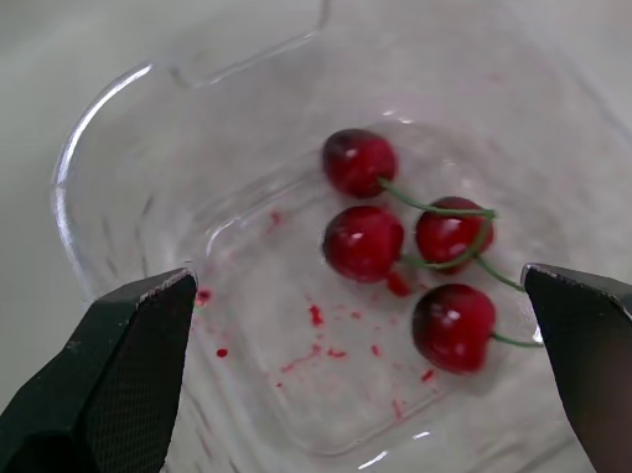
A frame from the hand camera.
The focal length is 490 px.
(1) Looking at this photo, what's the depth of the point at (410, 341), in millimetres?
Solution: 187 millimetres
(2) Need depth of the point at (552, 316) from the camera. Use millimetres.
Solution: 91 millimetres
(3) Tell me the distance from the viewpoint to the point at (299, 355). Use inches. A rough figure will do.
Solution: 7 inches
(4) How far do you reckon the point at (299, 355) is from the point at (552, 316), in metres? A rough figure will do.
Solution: 0.11 metres
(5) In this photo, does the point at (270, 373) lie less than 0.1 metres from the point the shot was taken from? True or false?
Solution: false
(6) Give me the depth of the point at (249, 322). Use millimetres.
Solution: 191 millimetres
